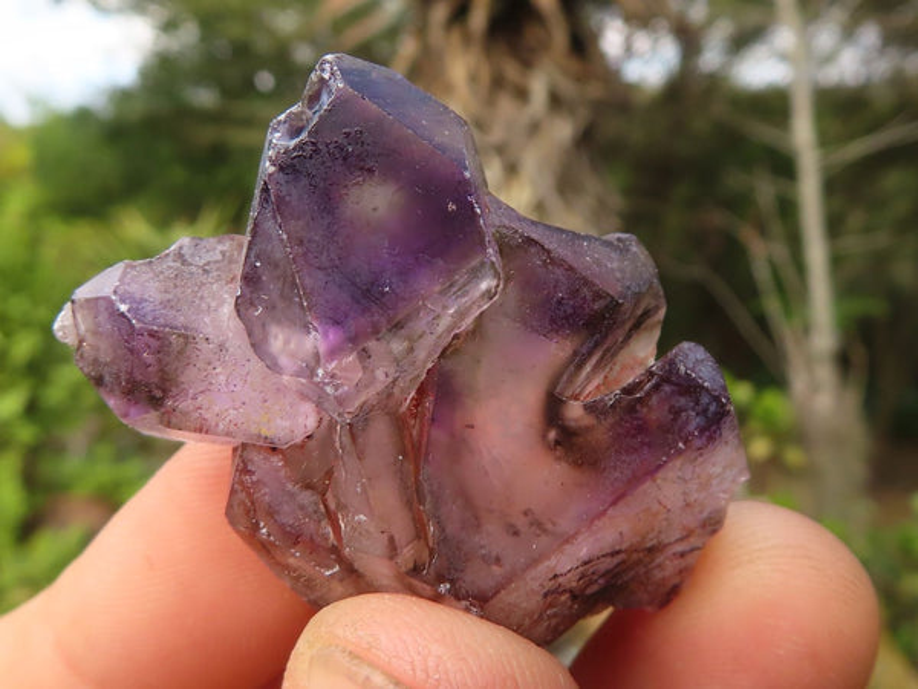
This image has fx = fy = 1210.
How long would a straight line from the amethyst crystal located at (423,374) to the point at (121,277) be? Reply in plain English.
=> The 3D distance between the amethyst crystal located at (423,374) and the point at (121,277) comes to 0.023m.
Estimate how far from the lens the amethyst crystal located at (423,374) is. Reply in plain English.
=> In camera coordinates, the amethyst crystal located at (423,374) has a depth of 0.083m.
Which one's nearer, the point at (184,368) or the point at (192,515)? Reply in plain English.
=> Looking at the point at (184,368) and the point at (192,515), what sits nearer the lens is the point at (184,368).
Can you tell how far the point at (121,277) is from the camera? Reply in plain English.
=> Looking through the camera, the point at (121,277) is about 0.086m away.
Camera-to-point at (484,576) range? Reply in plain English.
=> The distance from the camera to the point at (484,576) is 0.088m.
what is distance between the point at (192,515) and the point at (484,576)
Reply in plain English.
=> The Euclidean distance from the point at (192,515) to the point at (484,576) measures 0.032m.
